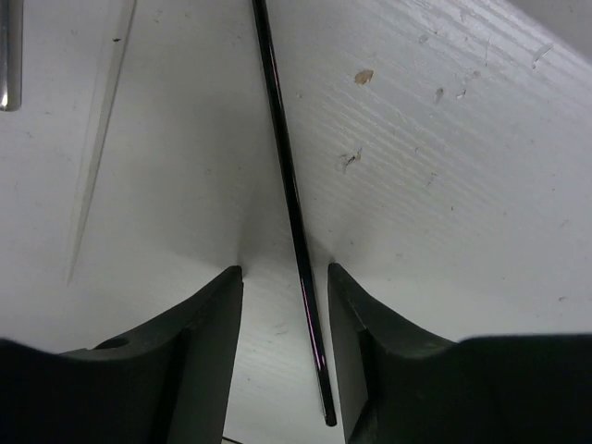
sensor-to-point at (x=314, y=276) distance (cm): 15.1
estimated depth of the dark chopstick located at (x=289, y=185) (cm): 13.1
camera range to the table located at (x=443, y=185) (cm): 12.8
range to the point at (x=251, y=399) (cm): 19.6
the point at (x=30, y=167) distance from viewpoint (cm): 13.5
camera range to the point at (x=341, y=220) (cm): 13.8
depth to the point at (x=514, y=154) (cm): 12.1
